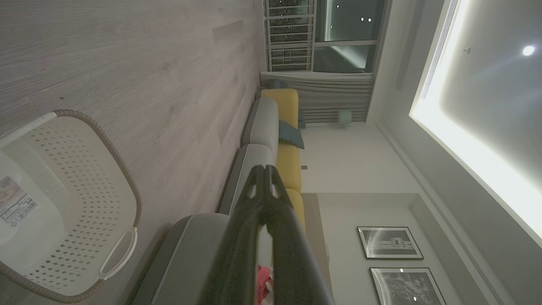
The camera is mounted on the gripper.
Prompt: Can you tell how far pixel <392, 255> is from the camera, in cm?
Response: 244.3 cm

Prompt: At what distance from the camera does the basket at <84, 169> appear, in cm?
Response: 41.8 cm

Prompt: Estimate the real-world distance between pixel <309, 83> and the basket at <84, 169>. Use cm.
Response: 428.7 cm

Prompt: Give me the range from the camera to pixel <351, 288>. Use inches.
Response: 84.5 in

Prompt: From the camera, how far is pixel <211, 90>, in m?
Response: 1.398 m

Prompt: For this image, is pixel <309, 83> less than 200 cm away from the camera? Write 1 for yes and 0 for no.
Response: 0

